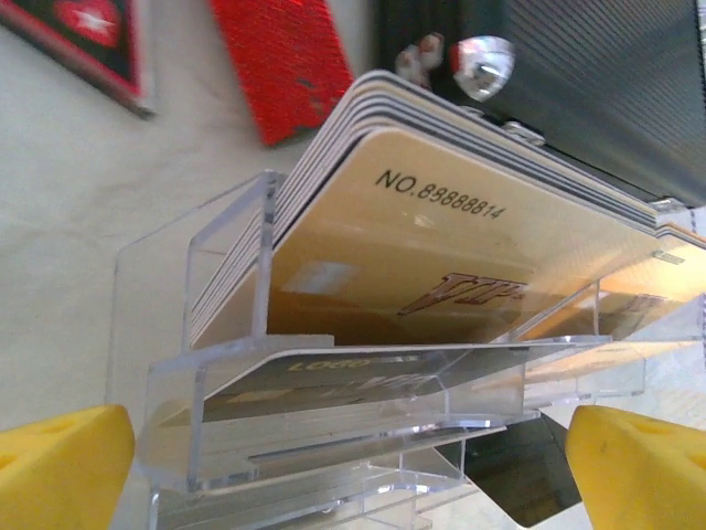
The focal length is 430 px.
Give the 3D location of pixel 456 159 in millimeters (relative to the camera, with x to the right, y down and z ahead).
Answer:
(16, -15, 62)

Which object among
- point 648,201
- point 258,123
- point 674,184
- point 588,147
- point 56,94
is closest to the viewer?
point 56,94

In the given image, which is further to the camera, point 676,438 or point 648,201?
point 648,201

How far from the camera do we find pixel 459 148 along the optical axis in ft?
0.202

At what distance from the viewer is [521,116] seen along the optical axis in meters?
0.175

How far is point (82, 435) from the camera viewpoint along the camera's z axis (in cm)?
7.7

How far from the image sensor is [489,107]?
6.49 inches

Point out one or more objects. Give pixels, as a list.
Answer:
- clear plastic tray [232,364]

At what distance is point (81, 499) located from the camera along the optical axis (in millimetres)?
76

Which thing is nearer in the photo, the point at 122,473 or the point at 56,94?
the point at 122,473

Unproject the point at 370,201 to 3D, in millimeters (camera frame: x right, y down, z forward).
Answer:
(4, -10, 65)

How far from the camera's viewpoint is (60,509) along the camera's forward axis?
0.071 m

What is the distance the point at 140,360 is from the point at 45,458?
0.223 feet

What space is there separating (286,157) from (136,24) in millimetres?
65

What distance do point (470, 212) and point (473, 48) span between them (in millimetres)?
105

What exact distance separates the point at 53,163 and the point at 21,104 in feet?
0.058

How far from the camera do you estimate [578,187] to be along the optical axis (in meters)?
0.083

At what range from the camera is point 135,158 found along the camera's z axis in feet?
0.452
